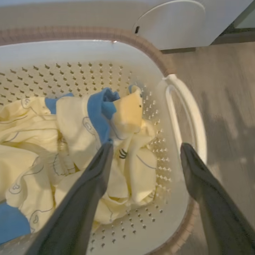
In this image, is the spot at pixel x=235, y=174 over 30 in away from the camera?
no

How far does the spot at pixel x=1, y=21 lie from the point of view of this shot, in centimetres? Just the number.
21.0

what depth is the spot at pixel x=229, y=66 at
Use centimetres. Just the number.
37.9

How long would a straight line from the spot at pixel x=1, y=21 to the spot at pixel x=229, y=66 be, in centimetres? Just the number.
42.2

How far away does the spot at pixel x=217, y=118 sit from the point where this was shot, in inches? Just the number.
14.1

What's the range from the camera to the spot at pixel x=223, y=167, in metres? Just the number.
0.347

